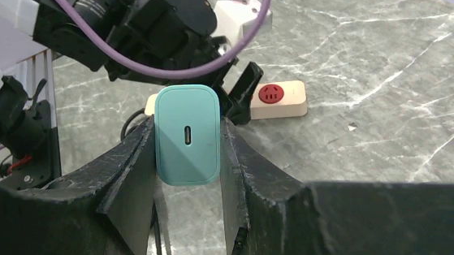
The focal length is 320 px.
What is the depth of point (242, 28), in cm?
34.7
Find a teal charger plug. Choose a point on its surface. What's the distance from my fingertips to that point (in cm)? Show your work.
Where the fingertips would meet: pixel (188, 125), depth ≈ 14.9 cm
Teal charger plug: pixel (188, 116), depth ≈ 13.3 cm
Ahead = object depth - fingertip depth = 13.3 - 14.9 = -1.6 cm
Right of the fingertips ≈ 0.0 cm
Down from the fingertips ≈ -0.6 cm
Distance = √(ahead² + right² + down²) = √((-1.6)² + 0.0² + (-0.6)²) = 1.7 cm
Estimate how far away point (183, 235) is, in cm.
39.5
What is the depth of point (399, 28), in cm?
52.1
